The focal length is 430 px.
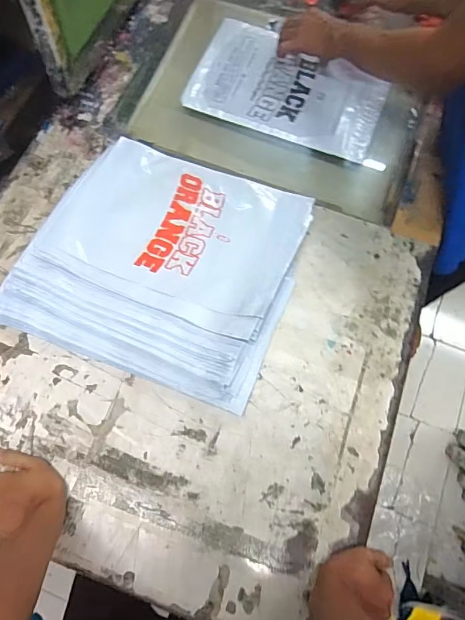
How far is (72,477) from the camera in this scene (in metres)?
0.556

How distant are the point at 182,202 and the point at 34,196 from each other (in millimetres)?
250

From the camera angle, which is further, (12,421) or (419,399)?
(419,399)

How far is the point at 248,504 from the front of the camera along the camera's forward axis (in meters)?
0.561

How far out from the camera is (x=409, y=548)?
1.289 meters

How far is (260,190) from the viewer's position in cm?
74.4

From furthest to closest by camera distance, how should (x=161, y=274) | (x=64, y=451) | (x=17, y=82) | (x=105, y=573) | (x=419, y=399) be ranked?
(x=419, y=399)
(x=17, y=82)
(x=161, y=274)
(x=64, y=451)
(x=105, y=573)

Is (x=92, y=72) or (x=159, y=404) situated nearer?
(x=159, y=404)

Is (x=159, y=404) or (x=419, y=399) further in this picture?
(x=419, y=399)

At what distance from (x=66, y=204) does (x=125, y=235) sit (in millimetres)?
111

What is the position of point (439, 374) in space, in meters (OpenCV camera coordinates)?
(0.714, 0.226, 1.533)

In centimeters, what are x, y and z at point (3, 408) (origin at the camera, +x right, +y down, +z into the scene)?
(-32.3, 13.9, 58.2)

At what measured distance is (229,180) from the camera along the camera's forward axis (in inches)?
29.72

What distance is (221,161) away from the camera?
2.733 feet

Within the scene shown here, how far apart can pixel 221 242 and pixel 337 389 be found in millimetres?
288

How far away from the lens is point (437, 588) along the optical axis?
3.978 feet

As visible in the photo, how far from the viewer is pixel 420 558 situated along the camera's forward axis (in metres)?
1.302

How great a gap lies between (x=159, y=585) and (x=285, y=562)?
0.533 feet

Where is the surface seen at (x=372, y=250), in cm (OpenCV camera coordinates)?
(22.9, -9.7, 73.8)

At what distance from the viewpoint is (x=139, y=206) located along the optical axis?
71.1 cm

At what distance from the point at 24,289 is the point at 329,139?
1.938ft

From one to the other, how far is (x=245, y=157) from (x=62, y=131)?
13.20 inches

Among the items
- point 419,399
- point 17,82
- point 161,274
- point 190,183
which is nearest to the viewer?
point 161,274
